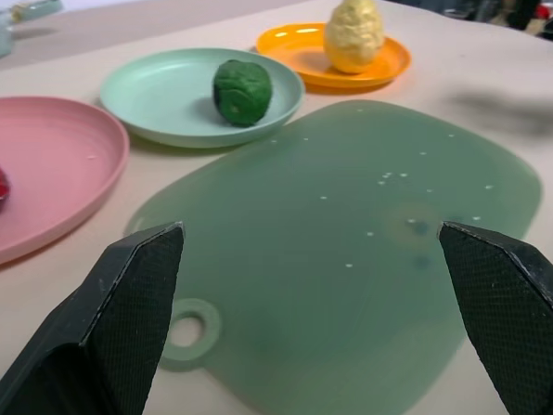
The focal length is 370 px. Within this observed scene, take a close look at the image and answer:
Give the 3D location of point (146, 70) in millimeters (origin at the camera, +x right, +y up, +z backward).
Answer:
(-140, 148, -391)

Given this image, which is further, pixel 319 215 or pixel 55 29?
pixel 55 29

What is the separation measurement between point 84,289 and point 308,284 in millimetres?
158

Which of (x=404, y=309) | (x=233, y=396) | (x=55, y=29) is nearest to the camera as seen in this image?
(x=233, y=396)

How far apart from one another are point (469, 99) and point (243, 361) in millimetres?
388

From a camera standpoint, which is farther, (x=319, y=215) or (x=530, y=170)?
(x=530, y=170)

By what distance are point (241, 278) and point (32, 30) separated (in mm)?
543

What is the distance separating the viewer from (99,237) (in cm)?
23.3

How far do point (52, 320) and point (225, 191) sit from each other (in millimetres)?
210

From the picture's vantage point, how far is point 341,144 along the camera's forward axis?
1.059 feet

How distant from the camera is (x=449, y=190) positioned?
0.282m

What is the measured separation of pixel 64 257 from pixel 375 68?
0.401 metres

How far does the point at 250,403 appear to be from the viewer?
163 millimetres

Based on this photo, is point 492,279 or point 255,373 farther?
point 255,373

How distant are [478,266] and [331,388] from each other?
112 mm

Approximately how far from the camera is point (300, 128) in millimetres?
341

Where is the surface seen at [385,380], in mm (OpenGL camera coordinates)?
(52, -82, -173)

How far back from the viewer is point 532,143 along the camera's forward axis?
34.8 centimetres

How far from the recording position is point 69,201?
25.1 cm

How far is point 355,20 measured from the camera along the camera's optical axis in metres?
0.398

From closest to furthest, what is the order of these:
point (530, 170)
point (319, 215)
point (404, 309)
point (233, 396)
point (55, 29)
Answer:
point (233, 396) < point (404, 309) < point (319, 215) < point (530, 170) < point (55, 29)

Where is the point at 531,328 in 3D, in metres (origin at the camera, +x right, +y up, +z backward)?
(0.046, -0.022, -0.066)

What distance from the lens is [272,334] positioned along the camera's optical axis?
0.614 ft
